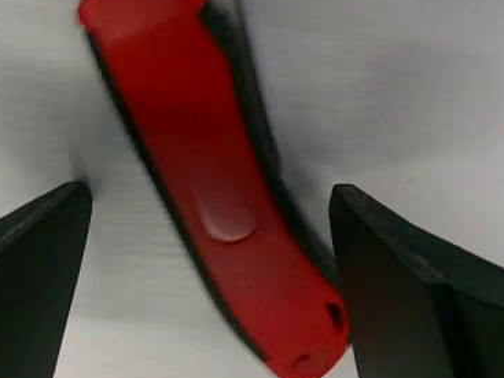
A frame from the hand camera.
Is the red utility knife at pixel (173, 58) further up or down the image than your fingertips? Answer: Up
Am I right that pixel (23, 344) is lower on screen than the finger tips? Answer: Yes
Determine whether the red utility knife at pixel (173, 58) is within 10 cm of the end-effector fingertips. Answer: Yes
